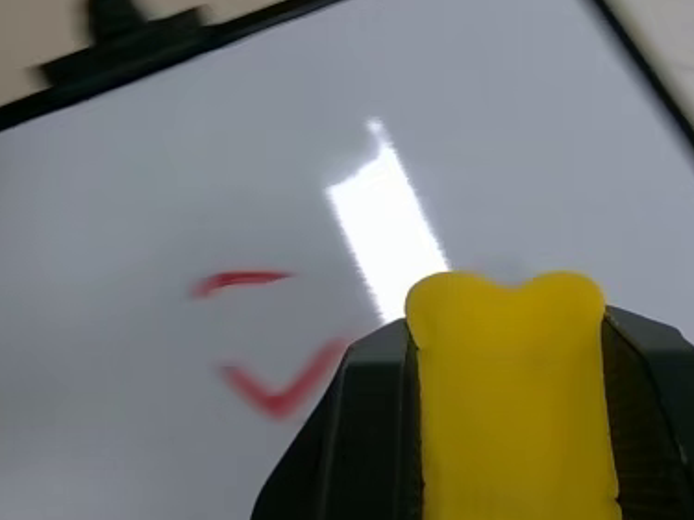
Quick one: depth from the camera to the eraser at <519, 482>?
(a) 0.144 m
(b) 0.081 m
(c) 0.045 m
(b)
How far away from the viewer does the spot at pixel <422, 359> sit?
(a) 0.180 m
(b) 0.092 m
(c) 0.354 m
(b)
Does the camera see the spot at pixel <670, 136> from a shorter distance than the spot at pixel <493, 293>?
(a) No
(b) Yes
(a)
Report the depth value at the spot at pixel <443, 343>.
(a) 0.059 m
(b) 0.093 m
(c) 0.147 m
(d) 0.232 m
(b)
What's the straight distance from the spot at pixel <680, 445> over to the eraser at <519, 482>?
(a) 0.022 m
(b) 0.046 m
(a)
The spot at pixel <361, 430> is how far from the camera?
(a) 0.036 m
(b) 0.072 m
(b)
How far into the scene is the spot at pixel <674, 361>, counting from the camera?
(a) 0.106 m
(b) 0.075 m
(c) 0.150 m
(b)
